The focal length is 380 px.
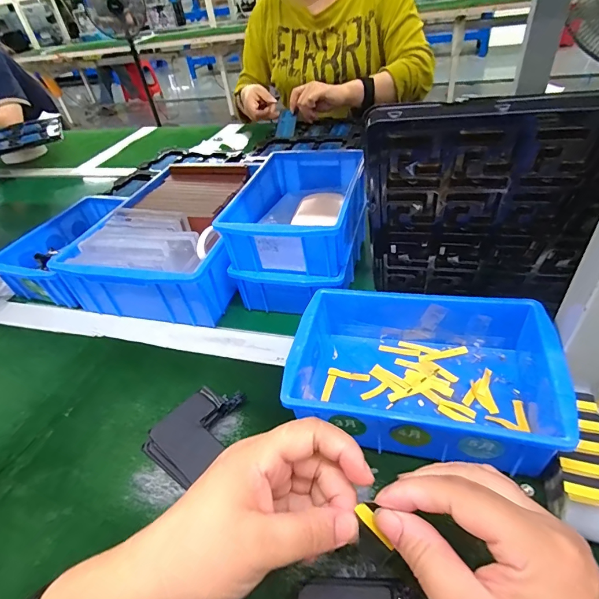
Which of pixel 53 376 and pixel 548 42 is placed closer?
pixel 53 376

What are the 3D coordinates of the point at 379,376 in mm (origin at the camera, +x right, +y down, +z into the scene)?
(74, 71, 355)

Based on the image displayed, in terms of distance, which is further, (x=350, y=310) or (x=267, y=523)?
(x=350, y=310)

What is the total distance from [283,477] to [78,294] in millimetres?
420

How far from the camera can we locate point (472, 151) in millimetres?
264

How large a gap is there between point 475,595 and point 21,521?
335 millimetres

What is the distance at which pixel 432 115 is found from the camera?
240mm

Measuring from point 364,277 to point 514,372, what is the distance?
0.198 m

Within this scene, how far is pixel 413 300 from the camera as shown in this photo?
350 mm

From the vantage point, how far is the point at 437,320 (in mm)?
355

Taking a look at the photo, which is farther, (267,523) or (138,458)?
(138,458)

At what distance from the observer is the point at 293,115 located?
86.1 centimetres

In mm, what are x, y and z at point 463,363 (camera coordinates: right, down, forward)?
(151, 59, 351)

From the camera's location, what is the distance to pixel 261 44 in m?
1.037

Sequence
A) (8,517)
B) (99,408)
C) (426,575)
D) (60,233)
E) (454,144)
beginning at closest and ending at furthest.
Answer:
(426,575) → (454,144) → (8,517) → (99,408) → (60,233)

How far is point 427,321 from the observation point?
36.2 cm

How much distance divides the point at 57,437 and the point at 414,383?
337 mm

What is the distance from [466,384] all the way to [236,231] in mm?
255

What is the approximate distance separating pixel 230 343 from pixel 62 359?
198 millimetres

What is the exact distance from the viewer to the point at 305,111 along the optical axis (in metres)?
0.838

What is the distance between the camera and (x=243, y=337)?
431 millimetres

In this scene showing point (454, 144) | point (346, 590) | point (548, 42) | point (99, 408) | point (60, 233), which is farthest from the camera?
point (60, 233)

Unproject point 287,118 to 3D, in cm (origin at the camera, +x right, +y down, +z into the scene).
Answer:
(-2.7, -40.7, 86.1)
